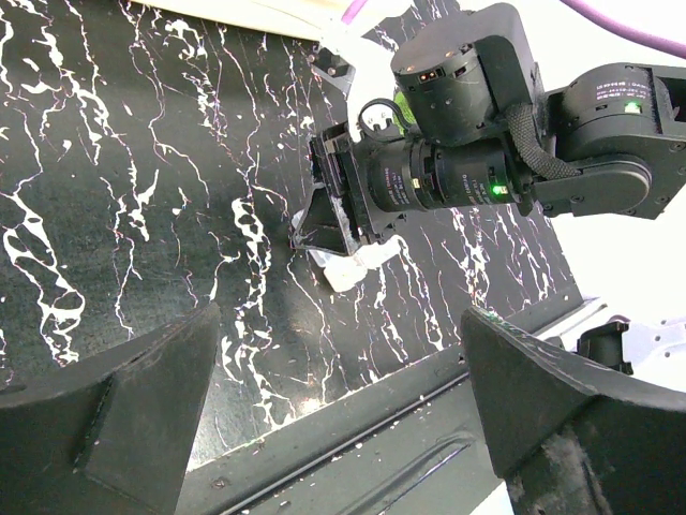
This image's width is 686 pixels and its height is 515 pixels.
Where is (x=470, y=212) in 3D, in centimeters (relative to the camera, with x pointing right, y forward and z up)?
(17.8, 59.1, 6.8)

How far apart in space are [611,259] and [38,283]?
0.819m

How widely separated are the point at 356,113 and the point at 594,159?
15.7cm

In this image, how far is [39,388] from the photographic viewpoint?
0.074 meters

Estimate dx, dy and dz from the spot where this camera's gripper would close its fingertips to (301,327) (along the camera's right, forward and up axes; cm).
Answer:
(-3.7, 23.2, -4.1)

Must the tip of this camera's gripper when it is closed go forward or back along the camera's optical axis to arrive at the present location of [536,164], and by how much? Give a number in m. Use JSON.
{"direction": "forward", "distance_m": 0.085}

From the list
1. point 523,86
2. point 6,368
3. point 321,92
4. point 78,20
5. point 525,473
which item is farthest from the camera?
point 321,92

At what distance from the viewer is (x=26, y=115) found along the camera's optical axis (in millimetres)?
301

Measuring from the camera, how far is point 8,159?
28.6 cm

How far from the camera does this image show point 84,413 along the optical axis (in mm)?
73

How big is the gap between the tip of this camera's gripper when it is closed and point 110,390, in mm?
81

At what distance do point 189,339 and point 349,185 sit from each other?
21.3 cm

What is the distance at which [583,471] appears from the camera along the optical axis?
74 mm

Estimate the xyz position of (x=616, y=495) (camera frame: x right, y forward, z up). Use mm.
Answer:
(45, 68, -38)

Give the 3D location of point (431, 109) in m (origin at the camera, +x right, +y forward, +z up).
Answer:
(0.050, 0.238, 0.087)

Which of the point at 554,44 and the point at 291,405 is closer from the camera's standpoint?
the point at 291,405

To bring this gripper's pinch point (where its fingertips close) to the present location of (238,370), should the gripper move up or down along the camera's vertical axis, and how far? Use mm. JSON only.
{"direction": "down", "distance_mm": 69}

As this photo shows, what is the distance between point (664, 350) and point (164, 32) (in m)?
0.582

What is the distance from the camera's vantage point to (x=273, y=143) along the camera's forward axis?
0.426 meters

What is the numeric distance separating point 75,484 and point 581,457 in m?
0.090

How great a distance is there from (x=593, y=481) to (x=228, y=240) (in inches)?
13.02

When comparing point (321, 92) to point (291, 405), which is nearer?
point (291, 405)

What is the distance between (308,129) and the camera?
45.8 centimetres

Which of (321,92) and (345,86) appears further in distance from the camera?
(321,92)

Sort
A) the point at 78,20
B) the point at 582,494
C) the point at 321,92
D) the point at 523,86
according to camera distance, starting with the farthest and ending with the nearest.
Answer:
the point at 321,92
the point at 78,20
the point at 523,86
the point at 582,494

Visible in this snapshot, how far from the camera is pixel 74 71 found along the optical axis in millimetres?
330

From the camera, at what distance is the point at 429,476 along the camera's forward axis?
411 mm
